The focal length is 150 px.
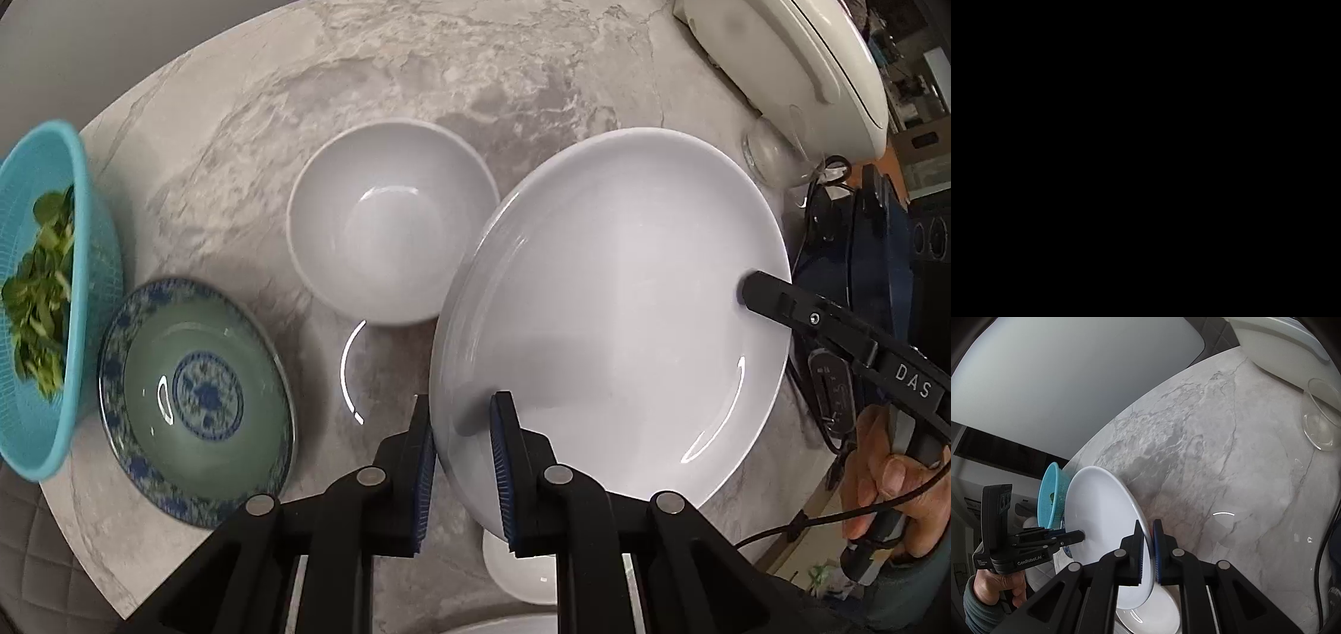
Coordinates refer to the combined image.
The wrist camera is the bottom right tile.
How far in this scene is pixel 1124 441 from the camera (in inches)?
13.71

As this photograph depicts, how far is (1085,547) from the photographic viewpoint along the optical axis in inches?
8.21

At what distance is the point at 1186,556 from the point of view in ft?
0.24

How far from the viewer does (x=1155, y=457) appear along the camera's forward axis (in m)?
0.28

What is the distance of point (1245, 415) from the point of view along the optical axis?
0.598 feet

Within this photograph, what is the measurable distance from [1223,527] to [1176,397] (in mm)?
270

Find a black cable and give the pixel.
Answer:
(1319, 561)

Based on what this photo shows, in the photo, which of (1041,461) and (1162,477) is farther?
(1041,461)

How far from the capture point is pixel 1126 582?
0.213 feet

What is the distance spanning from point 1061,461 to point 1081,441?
6.874ft

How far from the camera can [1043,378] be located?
1.536ft

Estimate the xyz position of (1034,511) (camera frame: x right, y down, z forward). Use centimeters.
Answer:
(-155.4, 35.2, 161.5)

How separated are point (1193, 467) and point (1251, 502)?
0.348 ft

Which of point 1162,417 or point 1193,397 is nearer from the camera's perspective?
point 1193,397

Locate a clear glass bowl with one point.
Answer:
(1321, 422)

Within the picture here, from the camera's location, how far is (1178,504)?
228mm

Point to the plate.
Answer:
(1102, 519)

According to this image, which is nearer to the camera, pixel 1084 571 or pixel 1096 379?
pixel 1084 571

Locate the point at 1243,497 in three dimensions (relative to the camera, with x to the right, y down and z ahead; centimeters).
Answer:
(12.9, 1.5, 17.0)

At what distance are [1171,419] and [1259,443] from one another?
173 millimetres
